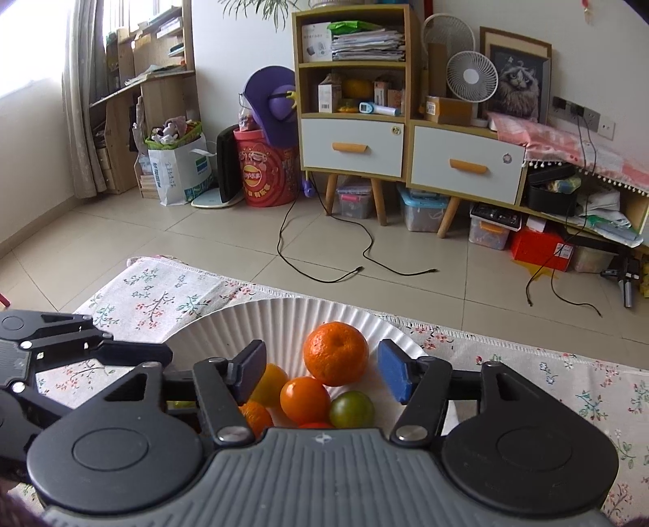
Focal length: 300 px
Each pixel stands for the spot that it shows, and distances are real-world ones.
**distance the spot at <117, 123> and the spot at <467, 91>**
Straight line: 198 cm.

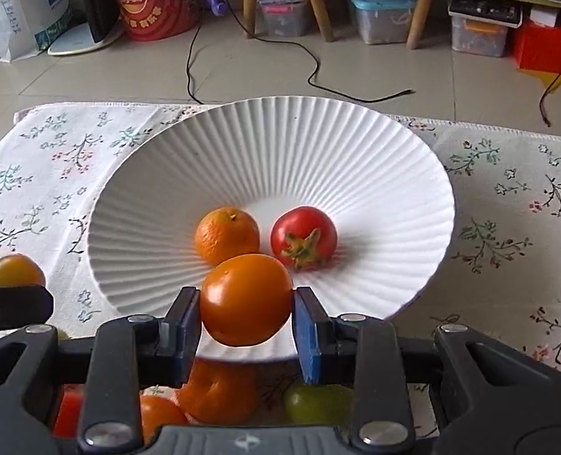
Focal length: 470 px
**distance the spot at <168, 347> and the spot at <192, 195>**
Straight line: 20 cm.

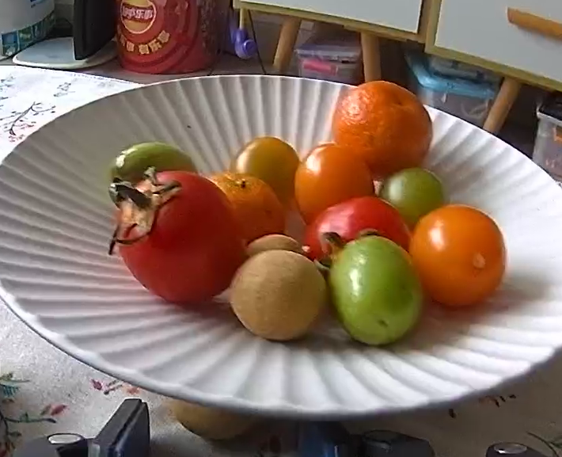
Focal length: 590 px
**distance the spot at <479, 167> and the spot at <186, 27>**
Straight line: 114 cm.

